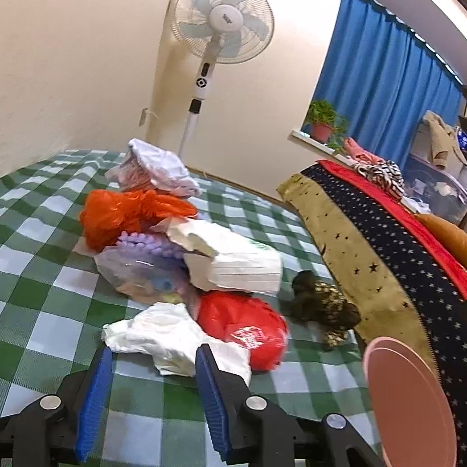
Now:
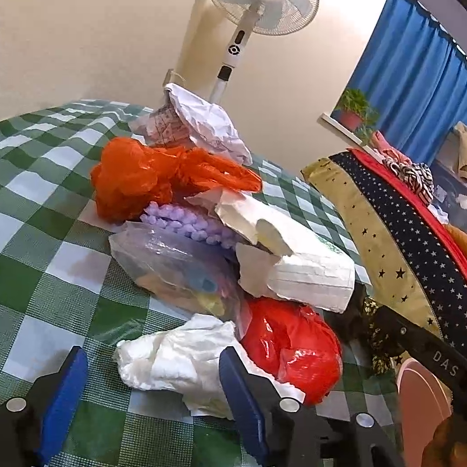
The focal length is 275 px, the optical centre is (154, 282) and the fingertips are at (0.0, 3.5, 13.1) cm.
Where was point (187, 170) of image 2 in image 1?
[148, 206]
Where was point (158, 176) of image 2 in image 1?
[125, 214]
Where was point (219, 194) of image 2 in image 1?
[169, 220]
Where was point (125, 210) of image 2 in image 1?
[107, 241]
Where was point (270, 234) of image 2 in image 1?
[199, 242]
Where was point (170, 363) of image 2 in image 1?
[139, 331]
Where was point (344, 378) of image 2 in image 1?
[299, 351]
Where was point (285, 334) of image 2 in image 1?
[230, 314]
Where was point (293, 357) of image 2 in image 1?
[237, 330]
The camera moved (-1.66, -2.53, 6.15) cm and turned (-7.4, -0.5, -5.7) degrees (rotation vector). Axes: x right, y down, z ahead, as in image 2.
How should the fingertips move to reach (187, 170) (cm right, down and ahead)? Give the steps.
Same point in image 1: (148, 206)
Lens distortion: too large to triangulate
Depth by eye ≈ 14.4 cm
Right of the camera ≈ 1.8 cm
Down from the camera ≈ -6.3 cm
From the fingertips = (right, down, depth) - fingertips = (1.8, -6.3, 14.4) - (0.0, 3.5, 13.1) = (1.8, -9.8, 1.3) cm
If I closed now, would that point be between the fingertips? no
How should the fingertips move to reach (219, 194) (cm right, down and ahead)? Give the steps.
Same point in image 1: (169, 220)
Lens distortion: too large to triangulate
Depth by eye ≈ 14.5 cm
Right of the camera ≈ 3.6 cm
Down from the camera ≈ -4.9 cm
From the fingertips = (right, down, depth) - fingertips = (3.6, -4.9, 14.5) - (0.0, 3.5, 13.1) = (3.6, -8.4, 1.4) cm
If I closed now, would that point be between the fingertips? no
